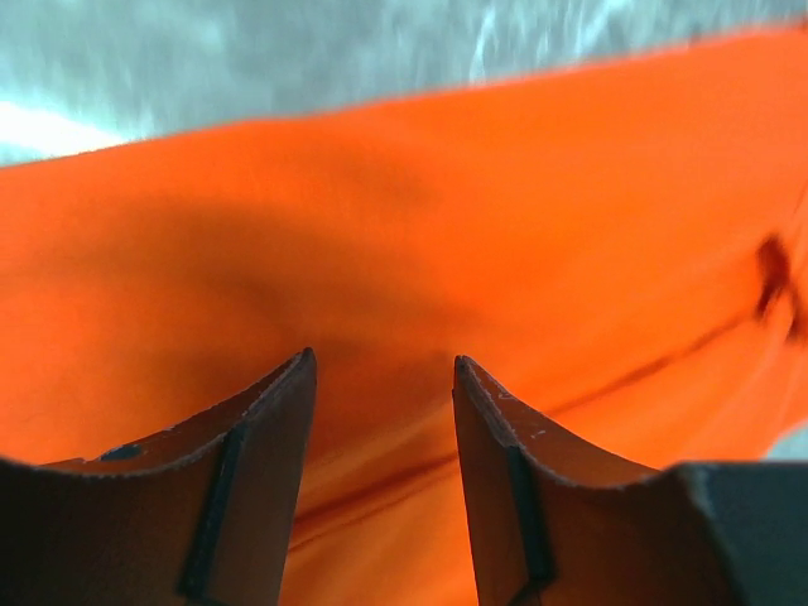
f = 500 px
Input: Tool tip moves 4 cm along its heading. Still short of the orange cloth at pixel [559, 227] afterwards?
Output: yep
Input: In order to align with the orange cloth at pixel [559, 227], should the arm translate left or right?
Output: right
